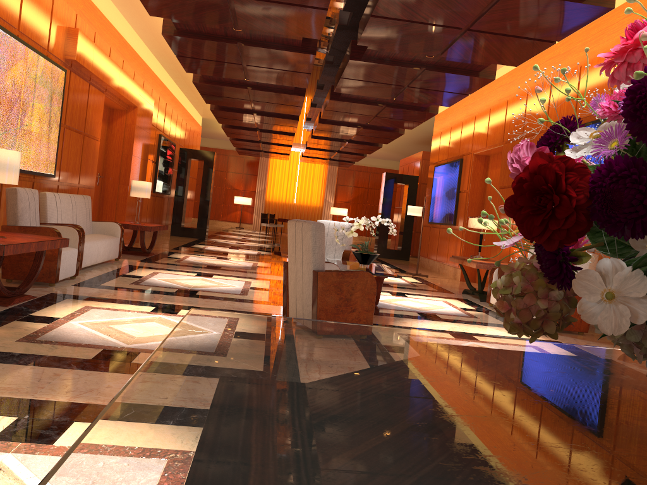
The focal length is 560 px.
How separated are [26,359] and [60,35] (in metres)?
5.44

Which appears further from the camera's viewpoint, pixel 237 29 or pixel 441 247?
pixel 441 247

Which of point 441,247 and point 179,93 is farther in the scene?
point 179,93

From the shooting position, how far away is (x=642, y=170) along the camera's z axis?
56 cm

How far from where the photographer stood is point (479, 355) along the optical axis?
1242 mm

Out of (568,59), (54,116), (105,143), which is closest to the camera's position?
(54,116)

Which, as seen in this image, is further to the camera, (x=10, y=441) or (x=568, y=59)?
(x=568, y=59)

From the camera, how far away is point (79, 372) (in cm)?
311

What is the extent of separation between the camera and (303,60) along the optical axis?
8.29m

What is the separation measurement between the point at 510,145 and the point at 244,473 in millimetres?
9775

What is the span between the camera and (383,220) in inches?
262

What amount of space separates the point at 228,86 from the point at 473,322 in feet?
22.0

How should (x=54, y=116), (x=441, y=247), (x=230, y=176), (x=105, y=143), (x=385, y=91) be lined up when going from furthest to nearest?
(x=230, y=176)
(x=441, y=247)
(x=105, y=143)
(x=385, y=91)
(x=54, y=116)

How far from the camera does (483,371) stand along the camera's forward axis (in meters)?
1.10

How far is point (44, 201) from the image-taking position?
674 cm

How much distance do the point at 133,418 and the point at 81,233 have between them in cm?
657

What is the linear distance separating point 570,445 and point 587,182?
1.20 feet

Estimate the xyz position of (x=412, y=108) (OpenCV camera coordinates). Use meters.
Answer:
(1.76, -2.20, 11.02)

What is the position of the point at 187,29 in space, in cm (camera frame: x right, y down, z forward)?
(-187, -263, 773)

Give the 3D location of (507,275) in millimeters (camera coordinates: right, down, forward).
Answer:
(258, 78, 783)

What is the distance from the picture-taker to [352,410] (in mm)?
788

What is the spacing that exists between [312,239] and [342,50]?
22.5 feet

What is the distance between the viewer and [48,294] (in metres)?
5.25
